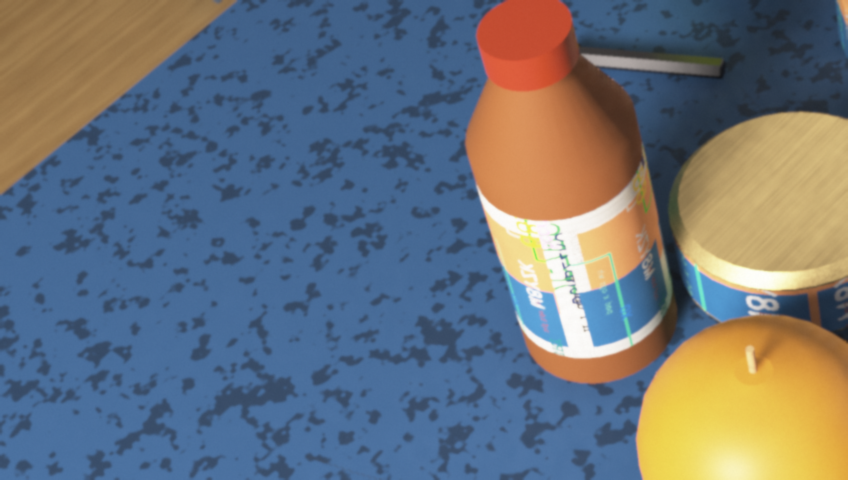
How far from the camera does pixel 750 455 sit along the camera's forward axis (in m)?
0.538

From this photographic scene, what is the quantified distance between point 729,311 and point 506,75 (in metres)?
0.136

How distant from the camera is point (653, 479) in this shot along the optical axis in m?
0.563

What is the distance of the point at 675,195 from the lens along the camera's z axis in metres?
0.658

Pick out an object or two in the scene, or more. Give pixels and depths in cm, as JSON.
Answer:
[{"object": "bottle", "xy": [568, 199], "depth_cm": 58.4}]

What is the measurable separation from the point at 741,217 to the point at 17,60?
1795 mm

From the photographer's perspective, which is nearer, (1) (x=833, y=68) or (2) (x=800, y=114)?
(2) (x=800, y=114)

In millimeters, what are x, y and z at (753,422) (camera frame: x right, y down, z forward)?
(97, 54, 540)

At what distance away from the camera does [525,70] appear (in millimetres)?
561

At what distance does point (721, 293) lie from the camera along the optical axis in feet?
2.095

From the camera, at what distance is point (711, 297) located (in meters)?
0.646

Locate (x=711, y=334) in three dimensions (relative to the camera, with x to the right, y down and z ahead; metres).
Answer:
(0.089, 0.029, 0.569)

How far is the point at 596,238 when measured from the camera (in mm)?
599

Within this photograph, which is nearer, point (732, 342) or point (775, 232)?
point (732, 342)

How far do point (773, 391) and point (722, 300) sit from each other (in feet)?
0.332

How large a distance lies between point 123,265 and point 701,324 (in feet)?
0.790

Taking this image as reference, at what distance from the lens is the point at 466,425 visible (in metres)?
0.654

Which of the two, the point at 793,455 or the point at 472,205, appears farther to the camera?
the point at 472,205
